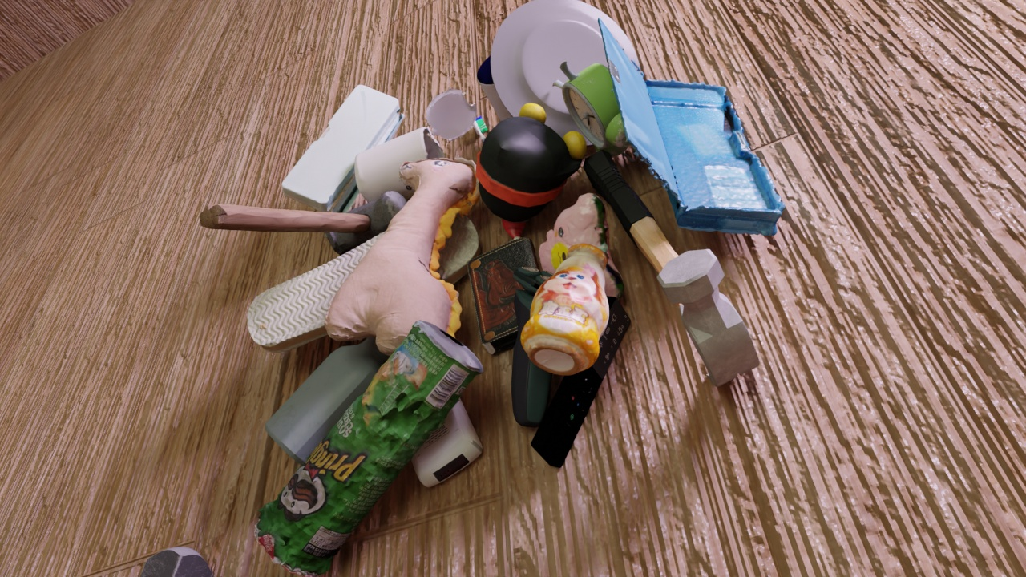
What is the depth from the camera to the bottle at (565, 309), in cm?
59.7
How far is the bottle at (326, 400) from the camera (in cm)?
73.0
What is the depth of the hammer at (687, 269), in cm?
63.3
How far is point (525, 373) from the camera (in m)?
0.615
